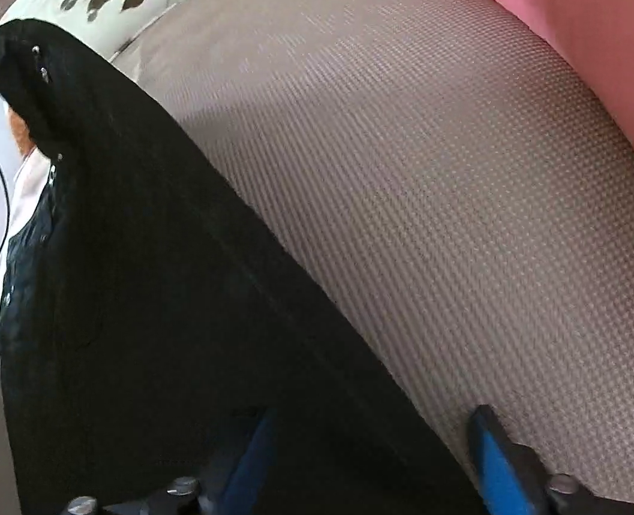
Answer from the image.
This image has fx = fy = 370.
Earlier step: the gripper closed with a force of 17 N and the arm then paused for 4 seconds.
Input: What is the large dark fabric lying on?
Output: It is lying on a beige-brown textured woven surface.
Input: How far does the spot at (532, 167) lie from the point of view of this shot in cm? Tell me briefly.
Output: Close to 12.7 centimeters.
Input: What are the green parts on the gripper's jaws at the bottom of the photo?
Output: The parts on the gripper's jaws are blue, not green.
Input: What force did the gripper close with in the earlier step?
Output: 17 N
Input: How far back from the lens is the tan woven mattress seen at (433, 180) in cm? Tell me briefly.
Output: Maybe 14.4 centimeters.
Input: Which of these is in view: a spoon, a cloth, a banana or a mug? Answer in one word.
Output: Cloth
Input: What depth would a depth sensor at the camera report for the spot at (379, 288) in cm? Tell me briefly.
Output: 13.8 centimeters, roughly.
